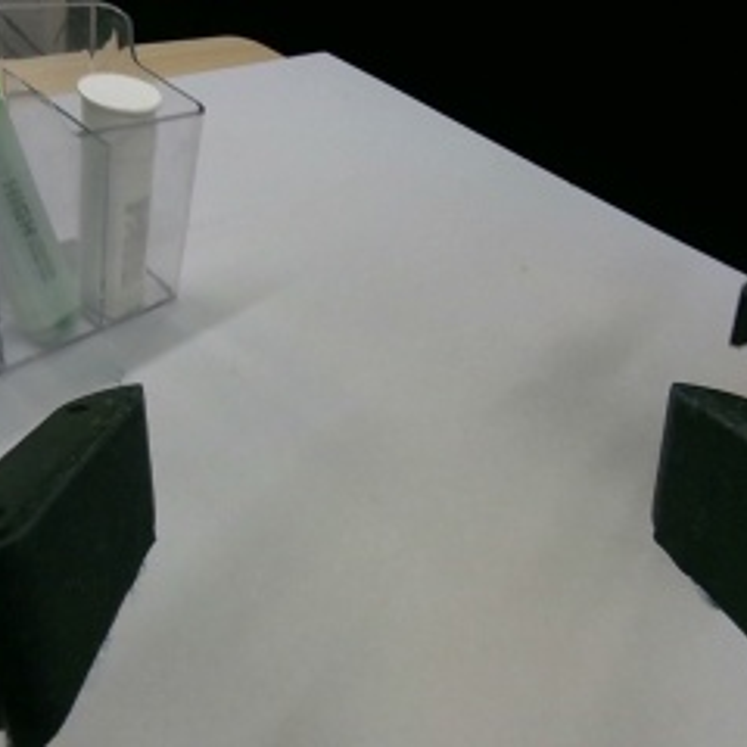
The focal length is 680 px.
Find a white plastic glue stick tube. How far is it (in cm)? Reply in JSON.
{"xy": [119, 101], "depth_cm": 22.2}
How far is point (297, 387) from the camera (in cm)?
27.7
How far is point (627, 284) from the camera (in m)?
0.421
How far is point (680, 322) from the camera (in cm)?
40.6
